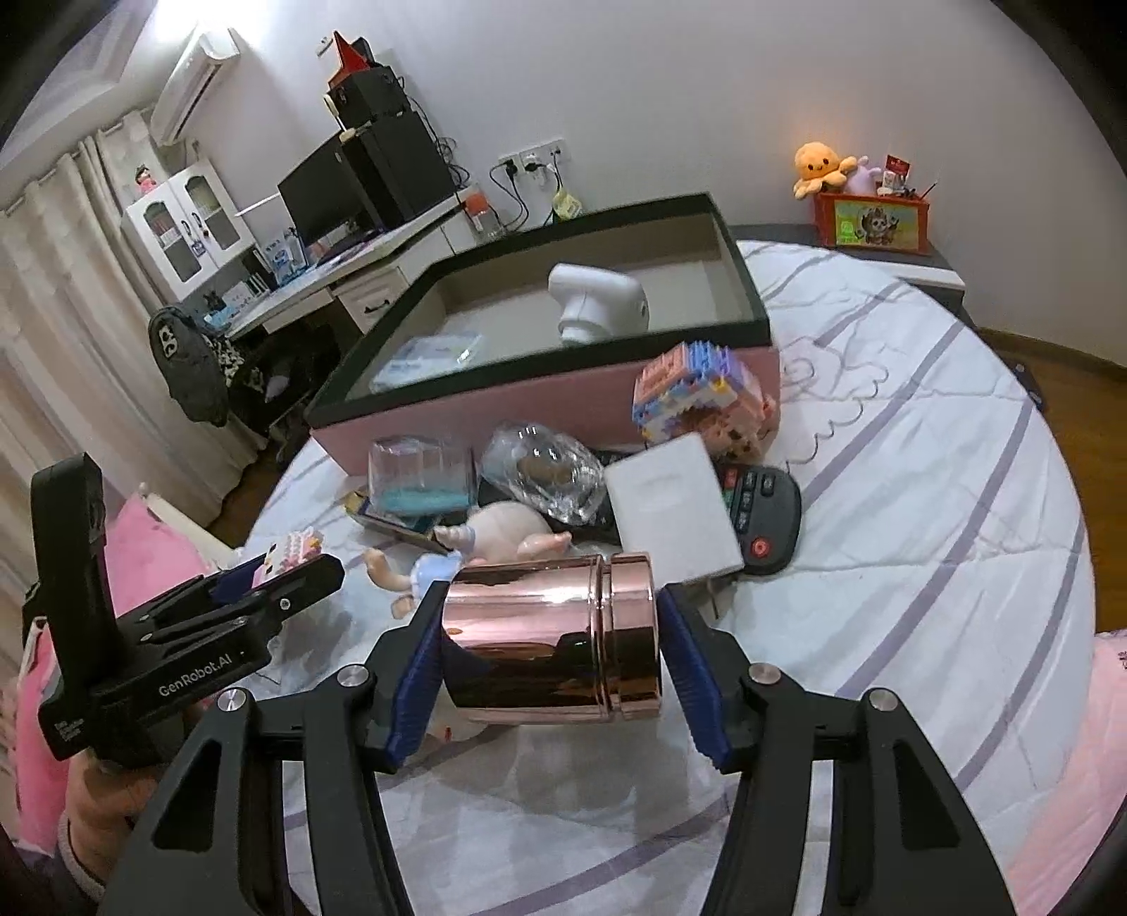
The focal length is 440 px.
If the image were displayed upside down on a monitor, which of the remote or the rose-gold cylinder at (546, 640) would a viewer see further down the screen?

the remote

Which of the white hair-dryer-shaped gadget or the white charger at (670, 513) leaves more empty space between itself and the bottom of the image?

the white hair-dryer-shaped gadget

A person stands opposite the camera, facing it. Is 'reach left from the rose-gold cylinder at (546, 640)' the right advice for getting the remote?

yes

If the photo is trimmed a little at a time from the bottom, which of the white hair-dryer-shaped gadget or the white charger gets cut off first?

the white charger

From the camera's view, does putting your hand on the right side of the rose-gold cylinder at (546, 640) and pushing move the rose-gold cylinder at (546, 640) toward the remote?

no

